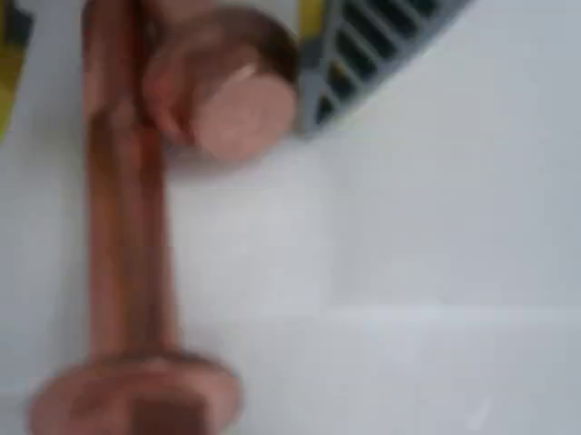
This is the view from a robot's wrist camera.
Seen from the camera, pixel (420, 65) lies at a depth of 13 centimetres.
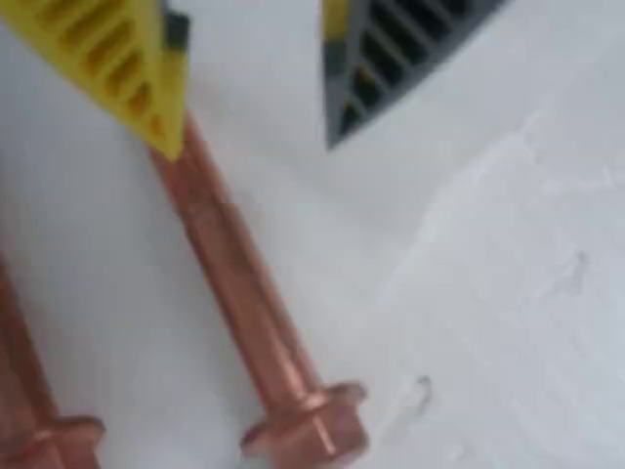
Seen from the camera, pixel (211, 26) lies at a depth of 17 centimetres.
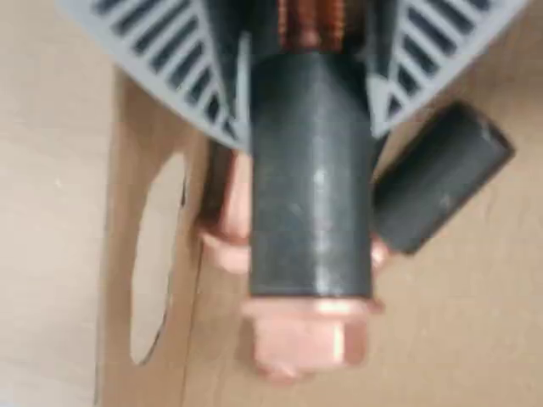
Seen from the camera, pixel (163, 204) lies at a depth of 18 centimetres.
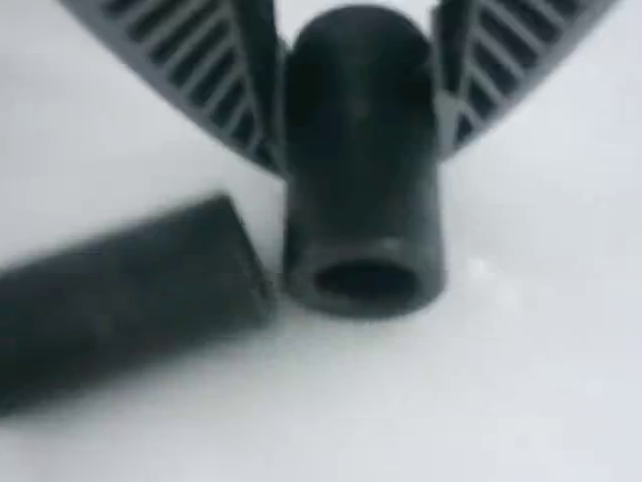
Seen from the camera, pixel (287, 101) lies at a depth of 10 centimetres.
